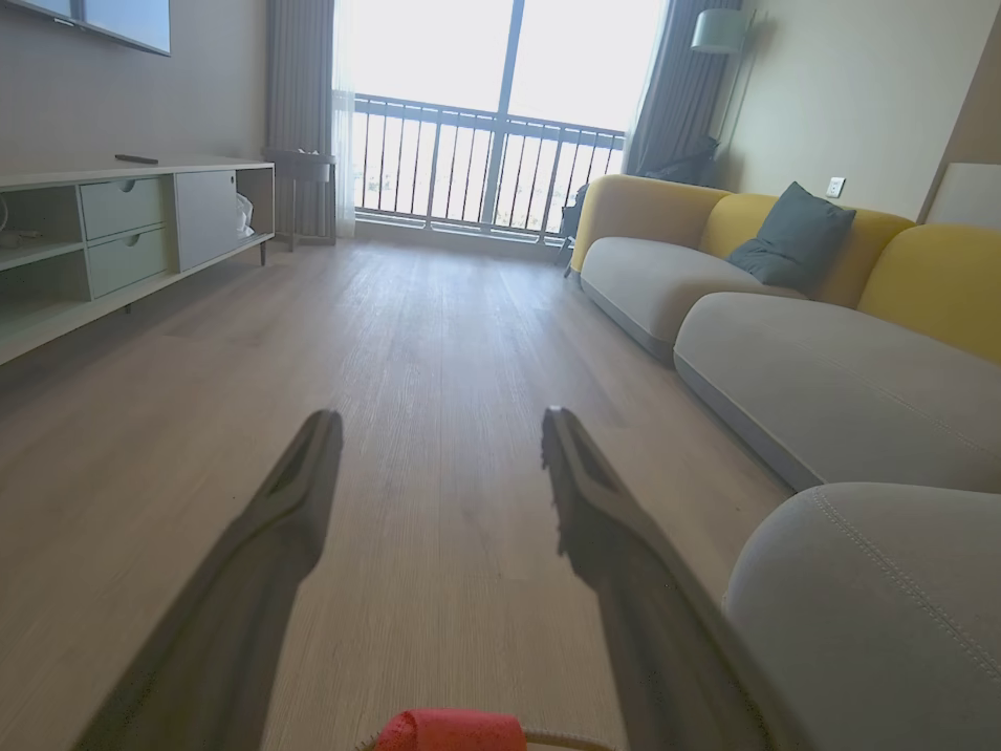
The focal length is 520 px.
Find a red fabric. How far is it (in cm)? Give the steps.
Position in the image: (430, 730)
Endpoints: (381, 732), (522, 732)
Size in pixels = 522 - 381 = 141 px
Actual size ≈ 12.9 cm
Distance from the camera = focal length * actual size / size in pixels = 520 * 12.9 / 141 = 47.6 cm
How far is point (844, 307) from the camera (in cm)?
156.1
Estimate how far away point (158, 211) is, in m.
1.535
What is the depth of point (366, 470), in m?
1.109
